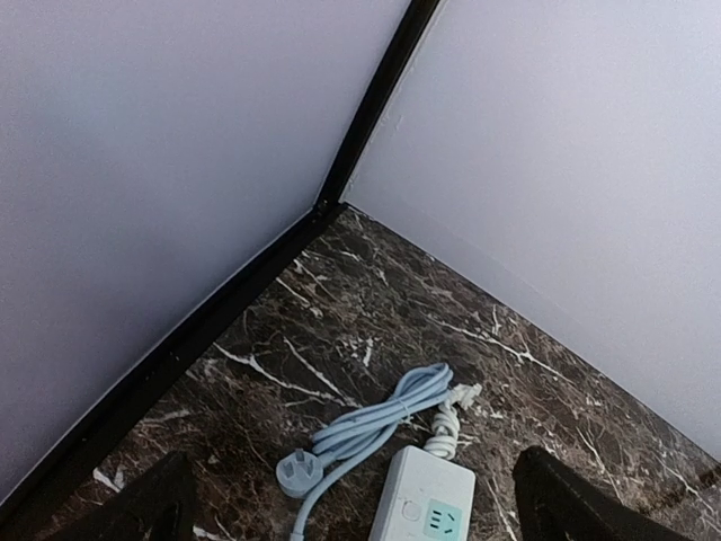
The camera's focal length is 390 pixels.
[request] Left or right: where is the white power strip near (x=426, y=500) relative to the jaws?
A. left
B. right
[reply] B.
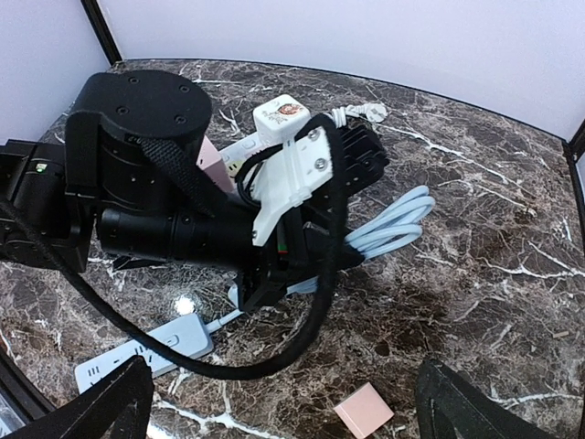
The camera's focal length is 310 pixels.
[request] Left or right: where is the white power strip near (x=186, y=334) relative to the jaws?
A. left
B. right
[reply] A.
